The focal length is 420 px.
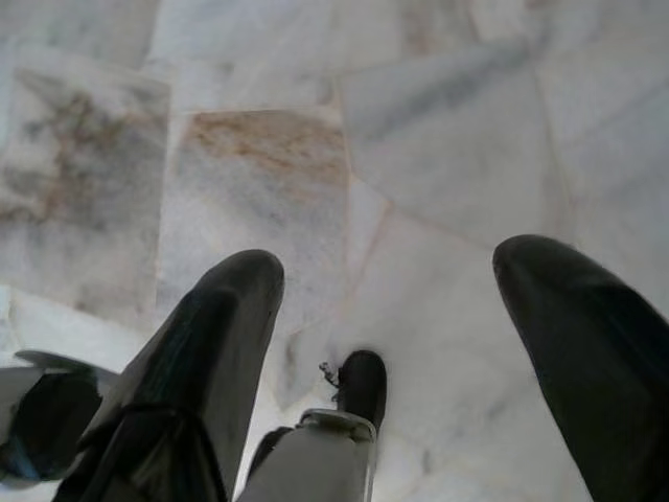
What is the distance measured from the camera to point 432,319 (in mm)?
647

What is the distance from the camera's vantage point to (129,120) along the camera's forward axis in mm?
742

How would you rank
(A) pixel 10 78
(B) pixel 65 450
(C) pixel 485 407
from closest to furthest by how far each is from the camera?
(B) pixel 65 450 → (C) pixel 485 407 → (A) pixel 10 78

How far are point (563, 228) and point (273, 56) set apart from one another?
1.813ft

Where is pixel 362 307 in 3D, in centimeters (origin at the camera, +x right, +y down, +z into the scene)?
(4.2, 9.4, 66.1)

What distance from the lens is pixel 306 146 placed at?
0.697m

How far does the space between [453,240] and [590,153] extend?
25.6 centimetres

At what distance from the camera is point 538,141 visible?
0.665 meters

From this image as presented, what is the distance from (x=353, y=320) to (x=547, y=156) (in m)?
0.400

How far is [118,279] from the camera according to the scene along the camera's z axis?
71.1 cm

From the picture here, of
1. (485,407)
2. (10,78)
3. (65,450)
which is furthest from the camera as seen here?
(10,78)

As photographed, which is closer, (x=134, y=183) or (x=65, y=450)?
(x=65, y=450)

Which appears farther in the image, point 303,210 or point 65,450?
point 303,210

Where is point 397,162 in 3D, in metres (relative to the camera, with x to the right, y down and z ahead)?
(0.100, -0.137, 0.678)

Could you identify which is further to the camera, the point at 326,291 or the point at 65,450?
the point at 326,291

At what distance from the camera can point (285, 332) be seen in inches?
26.40

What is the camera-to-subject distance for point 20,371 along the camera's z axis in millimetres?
330

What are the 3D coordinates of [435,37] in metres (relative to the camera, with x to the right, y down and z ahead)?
(0.166, -0.350, 0.696)

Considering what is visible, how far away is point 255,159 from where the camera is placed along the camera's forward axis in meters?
0.705

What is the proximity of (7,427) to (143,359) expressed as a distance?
1.101ft

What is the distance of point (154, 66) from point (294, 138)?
30.0 centimetres

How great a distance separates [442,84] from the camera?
0.686m

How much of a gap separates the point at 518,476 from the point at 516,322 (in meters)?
0.646
